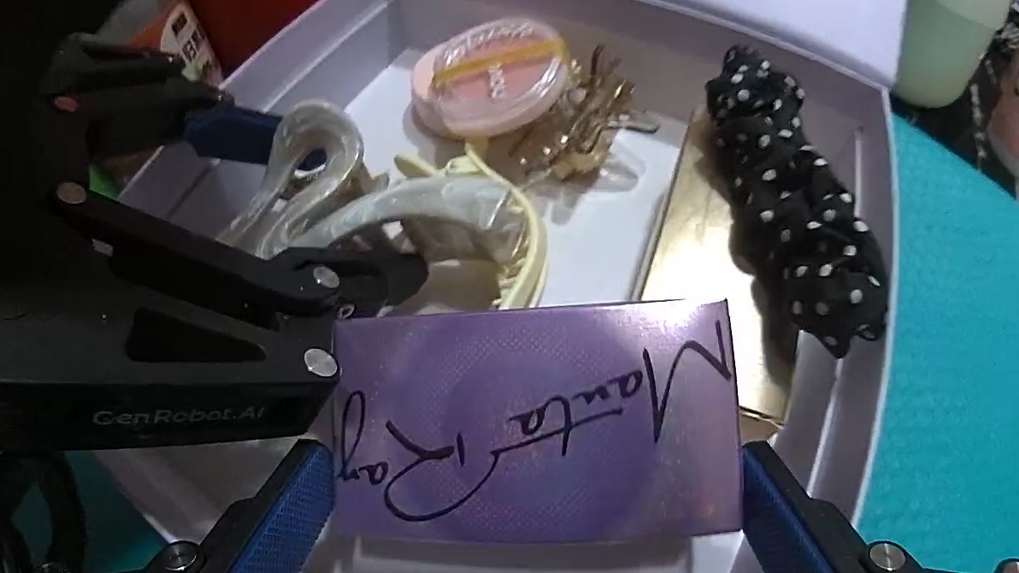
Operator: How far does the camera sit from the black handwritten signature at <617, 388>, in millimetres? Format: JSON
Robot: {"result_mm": 105}
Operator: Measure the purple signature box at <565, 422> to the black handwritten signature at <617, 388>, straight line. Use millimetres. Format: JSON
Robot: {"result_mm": 13}
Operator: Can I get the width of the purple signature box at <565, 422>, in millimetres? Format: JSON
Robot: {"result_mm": 48}
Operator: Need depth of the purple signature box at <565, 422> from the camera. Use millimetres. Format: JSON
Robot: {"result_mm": 103}
